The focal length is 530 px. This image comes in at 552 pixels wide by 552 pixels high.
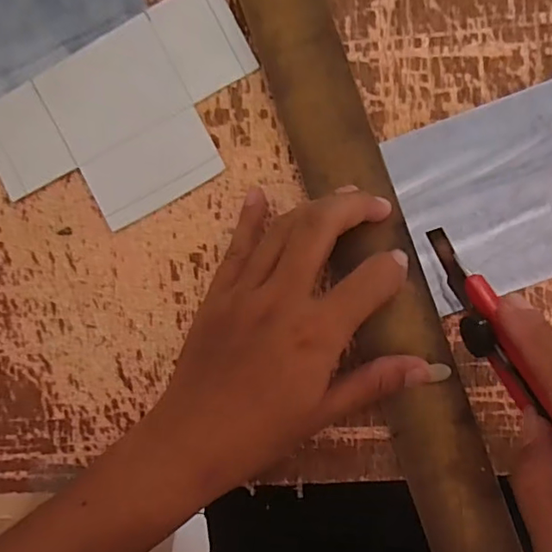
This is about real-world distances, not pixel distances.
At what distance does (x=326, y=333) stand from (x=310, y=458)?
8.9 cm

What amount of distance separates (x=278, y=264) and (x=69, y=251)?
0.475ft

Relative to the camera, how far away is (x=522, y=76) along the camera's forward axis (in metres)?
0.32

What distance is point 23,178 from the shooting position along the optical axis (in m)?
0.35

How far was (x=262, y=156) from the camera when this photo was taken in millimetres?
334

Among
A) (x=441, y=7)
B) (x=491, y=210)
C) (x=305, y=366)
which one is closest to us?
(x=305, y=366)

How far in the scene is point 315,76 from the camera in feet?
1.06

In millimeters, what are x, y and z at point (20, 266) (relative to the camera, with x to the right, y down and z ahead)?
(-152, -1, 342)

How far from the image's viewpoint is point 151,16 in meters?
0.35

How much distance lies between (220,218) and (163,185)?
40mm

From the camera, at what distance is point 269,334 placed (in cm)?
25.5

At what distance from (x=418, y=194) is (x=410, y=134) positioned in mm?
35

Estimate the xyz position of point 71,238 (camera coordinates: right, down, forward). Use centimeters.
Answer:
(-12.1, -1.8, 34.2)

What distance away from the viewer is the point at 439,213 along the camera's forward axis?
0.30 meters

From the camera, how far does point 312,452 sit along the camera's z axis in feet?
0.97

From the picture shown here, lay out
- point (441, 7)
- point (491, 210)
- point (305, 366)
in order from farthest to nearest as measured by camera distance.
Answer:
point (441, 7), point (491, 210), point (305, 366)

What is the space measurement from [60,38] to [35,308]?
0.16 meters

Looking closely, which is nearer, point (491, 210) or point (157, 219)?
point (491, 210)

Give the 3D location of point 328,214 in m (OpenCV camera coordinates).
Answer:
(0.027, -0.027, 0.266)

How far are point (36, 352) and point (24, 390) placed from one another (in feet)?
0.08

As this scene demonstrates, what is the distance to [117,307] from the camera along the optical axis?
1.080ft

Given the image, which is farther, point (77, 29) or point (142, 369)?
point (77, 29)
